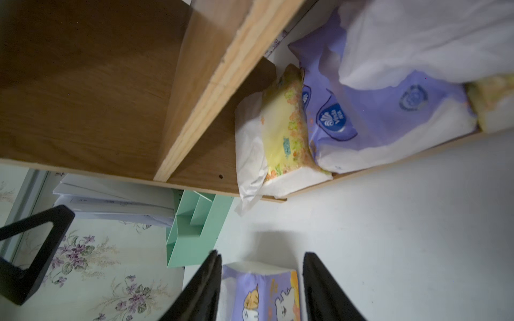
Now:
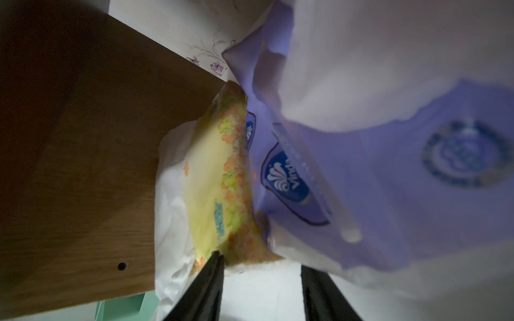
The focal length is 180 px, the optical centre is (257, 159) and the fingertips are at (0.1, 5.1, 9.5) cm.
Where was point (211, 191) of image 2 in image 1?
[281, 132]
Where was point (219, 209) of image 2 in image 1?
[286, 141]
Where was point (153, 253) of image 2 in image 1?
[235, 173]
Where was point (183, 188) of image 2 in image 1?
[261, 131]
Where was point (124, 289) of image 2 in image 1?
[223, 188]
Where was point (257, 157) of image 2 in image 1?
[313, 110]
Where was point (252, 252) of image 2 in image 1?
[307, 161]
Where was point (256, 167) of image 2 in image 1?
[313, 115]
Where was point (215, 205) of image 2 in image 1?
[284, 139]
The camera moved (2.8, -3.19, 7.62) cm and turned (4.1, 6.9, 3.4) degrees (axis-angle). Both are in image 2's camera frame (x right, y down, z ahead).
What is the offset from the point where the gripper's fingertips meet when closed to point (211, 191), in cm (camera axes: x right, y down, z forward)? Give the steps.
Match in image 1: (281, 132)
Lens distortion: small, but non-square pixels can throw off triangulation
Depth ≈ 10.8 cm
Right of the camera = (x − centre x) × depth / focal length = (211 − 257) × 10.8 / 180 = -2.8 cm
Down from the camera = (y − centre y) × depth / focal length = (191 − 159) × 10.8 / 180 = 1.9 cm
Offset = (right, down, depth) − fingertips = (-2.8, 1.9, 10.8) − (0.1, 5.1, 9.5) = (-2.9, -3.2, 1.3) cm
Between the fingers? no
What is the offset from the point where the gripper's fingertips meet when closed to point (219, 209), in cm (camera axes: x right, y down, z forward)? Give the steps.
Match in image 1: (286, 141)
Lens distortion: small, but non-square pixels can throw off triangulation
Depth ≈ 10.3 cm
Right of the camera ≈ -2.2 cm
Down from the camera ≈ 2.7 cm
Offset = (right, down, depth) − fingertips = (-2.2, 2.7, 10.3) − (0.1, 5.1, 9.5) = (-2.3, -2.4, 0.8) cm
Between the fingers? no
